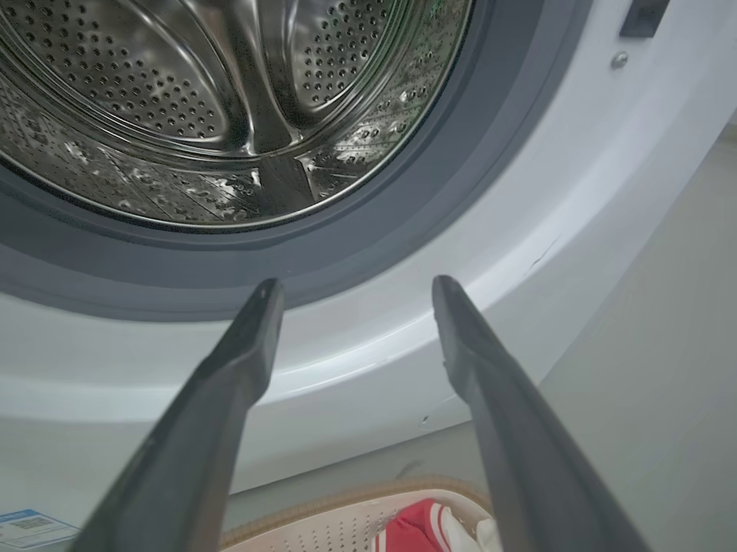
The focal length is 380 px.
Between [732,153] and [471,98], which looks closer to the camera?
[471,98]

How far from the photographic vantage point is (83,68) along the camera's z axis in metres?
0.439

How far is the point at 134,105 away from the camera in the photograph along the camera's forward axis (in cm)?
48.4

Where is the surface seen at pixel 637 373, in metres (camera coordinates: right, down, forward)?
(0.416, 0.152, 0.582)

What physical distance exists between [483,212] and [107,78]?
19.51 inches

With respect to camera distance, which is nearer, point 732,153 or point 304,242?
point 304,242

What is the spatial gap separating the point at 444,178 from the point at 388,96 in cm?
35.4

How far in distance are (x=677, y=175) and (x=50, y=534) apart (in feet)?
2.114

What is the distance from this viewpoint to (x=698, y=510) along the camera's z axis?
44.4cm

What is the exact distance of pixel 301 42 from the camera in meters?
0.492

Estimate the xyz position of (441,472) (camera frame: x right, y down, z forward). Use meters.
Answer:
(0.089, 0.245, 0.473)

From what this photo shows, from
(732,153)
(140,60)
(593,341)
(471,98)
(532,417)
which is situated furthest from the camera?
(732,153)

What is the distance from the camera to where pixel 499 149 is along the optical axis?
0.217 m

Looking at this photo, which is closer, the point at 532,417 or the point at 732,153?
the point at 532,417

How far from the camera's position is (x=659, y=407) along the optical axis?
54.2 cm

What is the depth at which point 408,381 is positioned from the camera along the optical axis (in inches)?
13.86

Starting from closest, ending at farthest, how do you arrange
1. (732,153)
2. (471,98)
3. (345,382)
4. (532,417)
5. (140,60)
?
1. (532,417)
2. (471,98)
3. (345,382)
4. (140,60)
5. (732,153)

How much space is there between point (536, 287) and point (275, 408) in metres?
0.231

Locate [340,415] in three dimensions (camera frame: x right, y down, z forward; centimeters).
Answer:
(-2.7, 13.3, 36.1)

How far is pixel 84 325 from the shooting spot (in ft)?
0.719

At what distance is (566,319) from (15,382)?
43.2cm

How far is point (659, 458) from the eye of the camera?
0.490 m

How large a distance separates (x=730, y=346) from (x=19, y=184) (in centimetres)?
91.9
